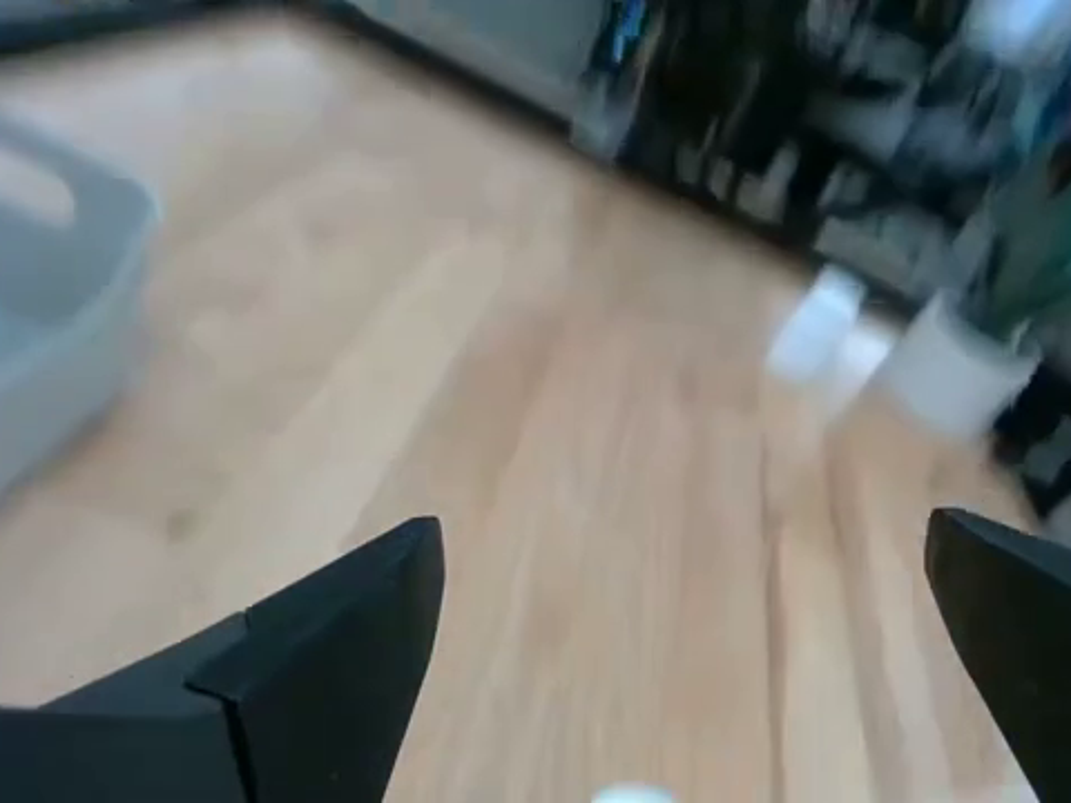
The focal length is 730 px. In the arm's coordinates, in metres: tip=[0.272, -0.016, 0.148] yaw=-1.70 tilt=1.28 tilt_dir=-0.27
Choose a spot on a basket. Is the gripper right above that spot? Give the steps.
Basket: at (7, 335)
Going straight down, the gripper lands: below the picture
Error right in the picture ≈ -0.195 m
Error up in the picture ≈ 0.159 m
Picture right, in the arm's axes = (cos(yaw), sin(yaw)) = (cos(-1.70), sin(-1.70)) = (-0.129, -0.992)
Picture up, in the arm's axes = (-sin(yaw), cos(yaw)) = (0.992, -0.129)
Move = error right * picture right + error up * picture up = -0.195 * (-0.129, -0.992) + 0.159 * (0.992, -0.129) = (0.183, 0.173) m
New position = tip + move = (0.272, -0.016) + (0.183, 0.173) = (0.455, 0.157) m
Length of the move = sqrt(0.183^2 + 0.173^2) = 0.252 m
Lined up (within 0.02 m)? 0.252 >= 0.02, so no
